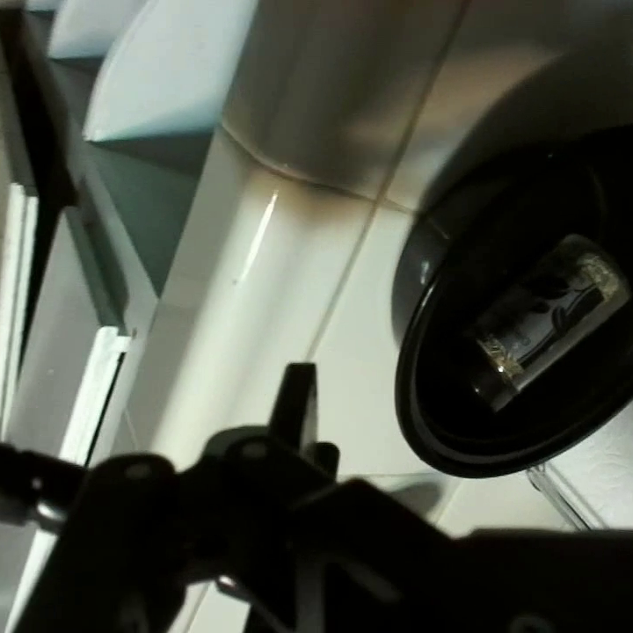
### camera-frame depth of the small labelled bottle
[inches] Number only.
12.3

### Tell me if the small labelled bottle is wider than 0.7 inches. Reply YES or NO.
YES

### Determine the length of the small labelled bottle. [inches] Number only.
3.5

